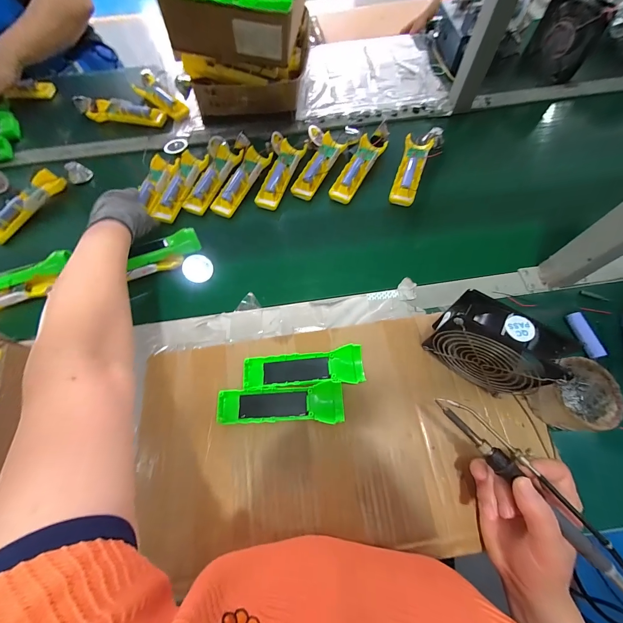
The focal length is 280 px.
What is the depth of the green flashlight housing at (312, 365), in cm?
38.1
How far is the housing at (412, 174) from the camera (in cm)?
53.2
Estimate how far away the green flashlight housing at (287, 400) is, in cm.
36.7
